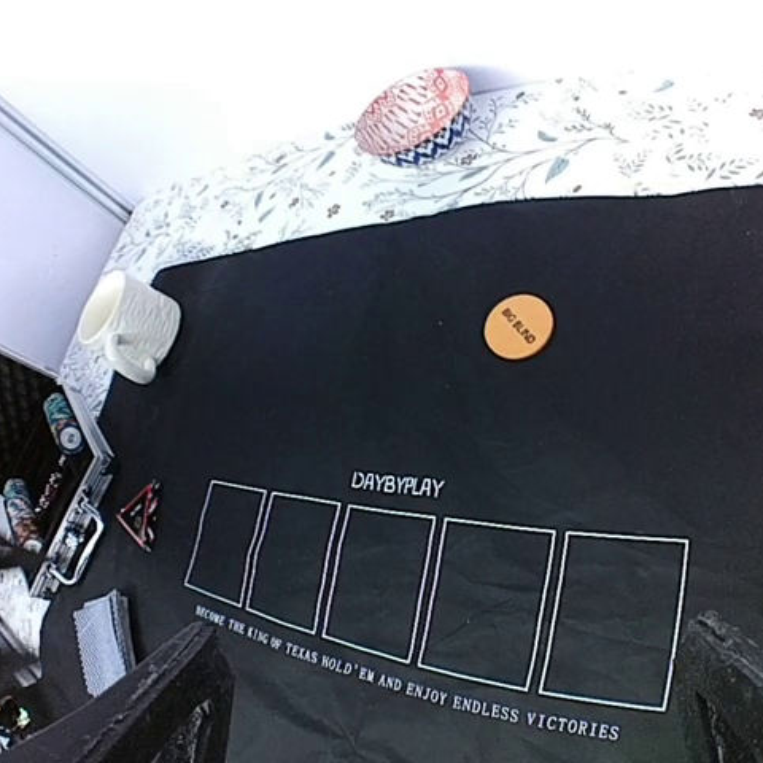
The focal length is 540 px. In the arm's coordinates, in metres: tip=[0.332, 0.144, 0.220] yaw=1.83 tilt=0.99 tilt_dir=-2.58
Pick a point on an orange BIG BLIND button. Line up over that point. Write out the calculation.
Orange BIG BLIND button: at (518, 325)
Going straight down, the gripper lands at: (613, 636)
Offset right in the image ≈ -0.038 m
Offset up in the image ≈ 0.205 m
Image right, in the arm's axes = (cos(yaw), sin(yaw)) = (cos(1.83), sin(1.83)) = (-0.256, 0.967)
Image up, in the arm's axes = (-sin(yaw), cos(yaw)) = (-0.967, -0.256)
Move = offset right * image right + offset up * image up = -0.038 * (-0.256, 0.967) + 0.205 * (-0.967, -0.256) = (-0.189, -0.089) m
New position = tip + move = (0.332, 0.144) + (-0.189, -0.089) = (0.143, 0.055) m
Distance to move = sqrt((-0.189)^2 + (-0.089)^2) = 0.209 m
Lined up before the move (within 0.02 m)? 0.209 >= 0.02, so no
